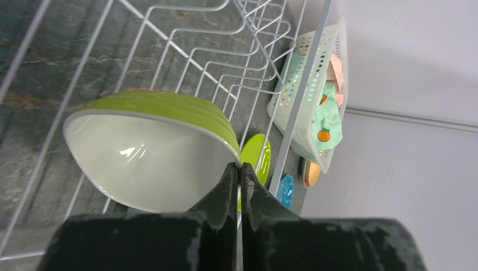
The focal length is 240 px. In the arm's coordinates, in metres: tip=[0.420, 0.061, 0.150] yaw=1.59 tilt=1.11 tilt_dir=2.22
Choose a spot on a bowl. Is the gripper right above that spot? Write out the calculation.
Bowl: pixel (151, 141)
Going straight down, the gripper lands at: (162, 146)
Error right in the picture ≈ -0.004 m
Error up in the picture ≈ 0.004 m
Picture right, in the arm's axes = (cos(yaw), sin(yaw)) = (cos(1.59), sin(1.59)) = (-0.019, 1.000)
Picture up, in the arm's axes = (-sin(yaw), cos(yaw)) = (-1.000, -0.019)
Move = error right × picture right + error up × picture up = -0.004 × (-0.019, 1.000) + 0.004 × (-1.000, -0.019) = (-0.004, -0.004) m
Target = tip + move = (0.420, 0.061) + (-0.004, -0.004) = (0.416, 0.057) m
Length of the move = √((-0.004)² + (-0.004)²) = 0.006 m
Lined up (within 0.02 m)? 0.006 < 0.02, so yes
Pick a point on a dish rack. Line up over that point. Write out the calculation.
Dish rack: pixel (224, 83)
Going straight down, the gripper lands at: (162, 146)
Error right in the picture ≈ 0.184 m
Error up in the picture ≈ 0.024 m
Picture right, in the arm's axes = (cos(yaw), sin(yaw)) = (cos(1.59), sin(1.59)) = (-0.019, 1.000)
Picture up, in the arm's axes = (-sin(yaw), cos(yaw)) = (-1.000, -0.019)
Move = error right × picture right + error up × picture up = 0.184 × (-0.019, 1.000) + 0.024 × (-1.000, -0.019) = (-0.027, 0.184) m
Target = tip + move = (0.420, 0.061) + (-0.027, 0.184) = (0.393, 0.245) m
Length of the move = √((-0.027)² + 0.184²) = 0.186 m
Lined up before the move (within 0.02 m)? 0.186 ≥ 0.02, so no
